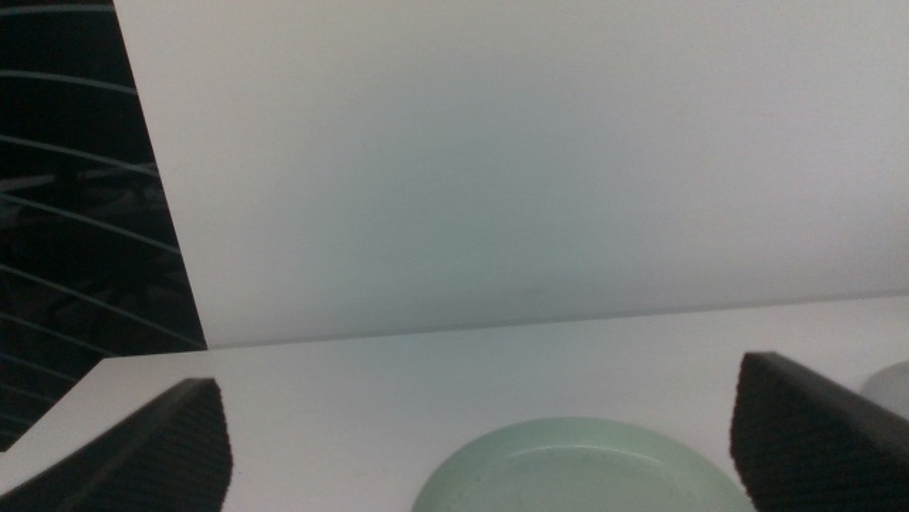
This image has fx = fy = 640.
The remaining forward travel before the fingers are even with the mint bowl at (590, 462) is 9.0 in.
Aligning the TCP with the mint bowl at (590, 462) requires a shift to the right.
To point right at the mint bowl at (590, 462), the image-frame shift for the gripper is down.
